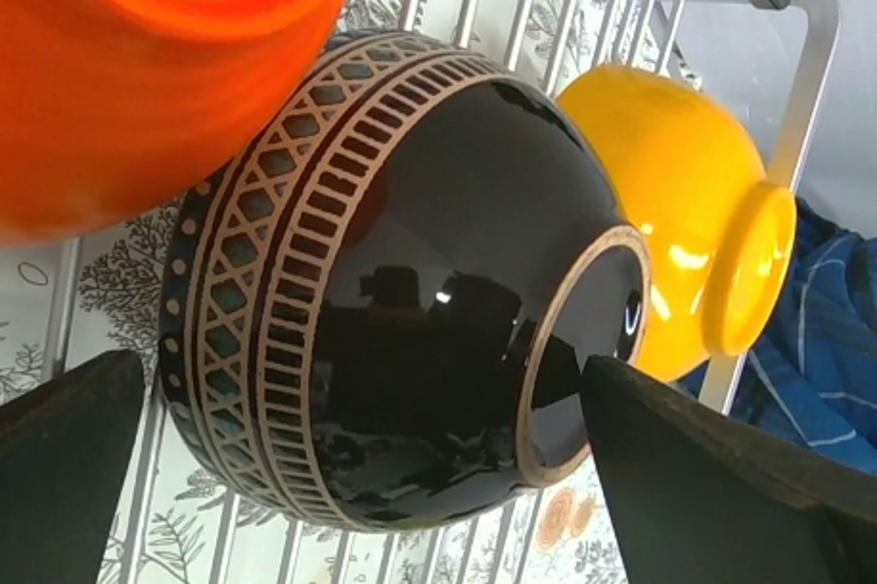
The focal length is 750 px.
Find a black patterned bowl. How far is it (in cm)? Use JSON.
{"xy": [395, 284], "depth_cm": 11.9}
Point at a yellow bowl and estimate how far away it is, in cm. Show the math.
Position in the image: (684, 169)
Edge pixels: (654, 76), (737, 353)
Size in the image = √((737 − 654)² + (353 − 76)²) = 289 px
True size ≈ 8.6 cm
Depth = focal length × true size ÷ size in the image = 750 × 8.6 ÷ 289 = 22.3 cm
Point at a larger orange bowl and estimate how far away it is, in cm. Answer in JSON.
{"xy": [39, 18], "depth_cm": 6.5}
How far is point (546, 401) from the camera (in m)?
0.13
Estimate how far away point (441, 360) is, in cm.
12.0
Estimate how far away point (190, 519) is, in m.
0.22
